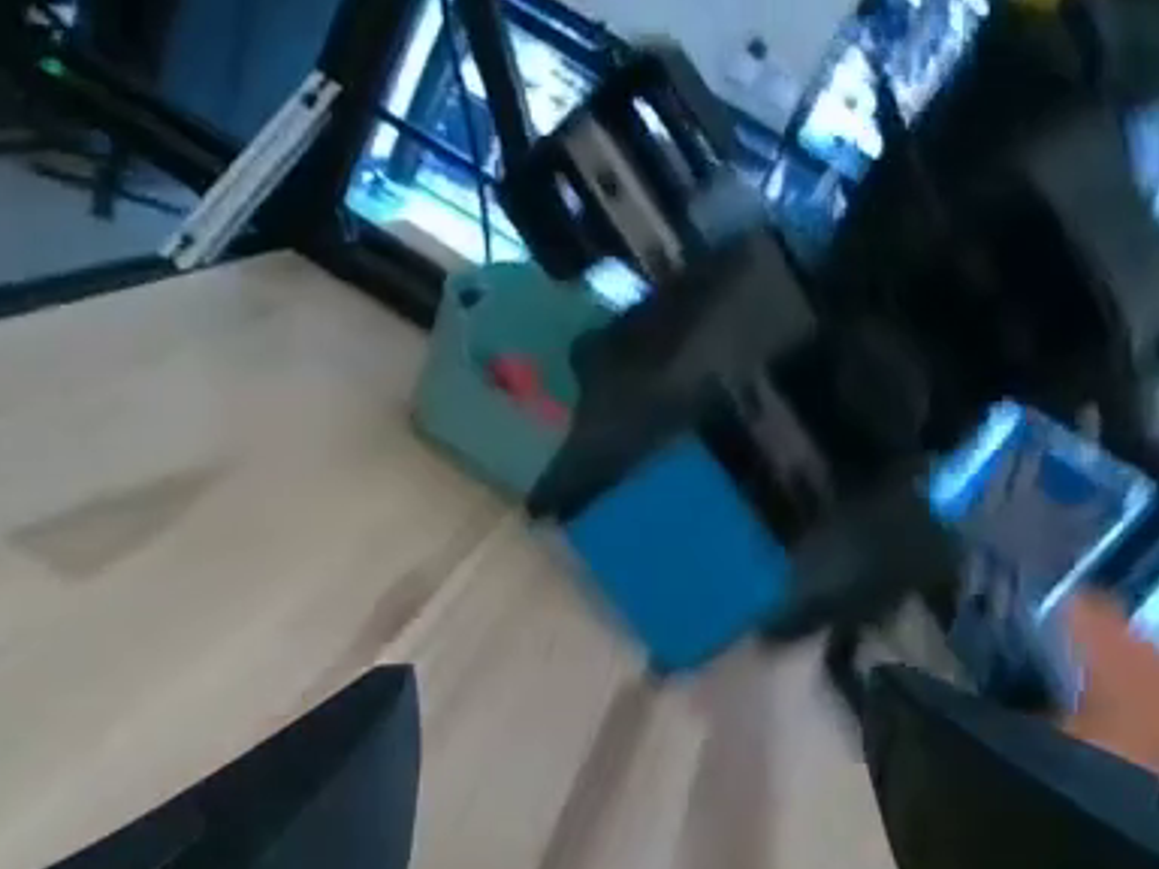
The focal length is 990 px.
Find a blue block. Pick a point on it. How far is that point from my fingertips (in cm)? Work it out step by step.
Where the fingertips would meet: pixel (657, 706), depth ≈ 10.9 cm
Blue block: pixel (686, 562), depth ≈ 17.6 cm
Ahead = object depth − fingertip depth = 17.6 − 10.9 = 6.7 cm
Right of the fingertips ≈ 1.2 cm
Down from the fingertips ≈ -1.4 cm
Total distance = √(ahead² + right² + down²) = √(6.7² + 1.2² + (-1.4)²) = 6.9 cm
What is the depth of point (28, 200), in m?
2.347
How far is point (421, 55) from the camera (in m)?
0.586
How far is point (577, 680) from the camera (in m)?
0.420
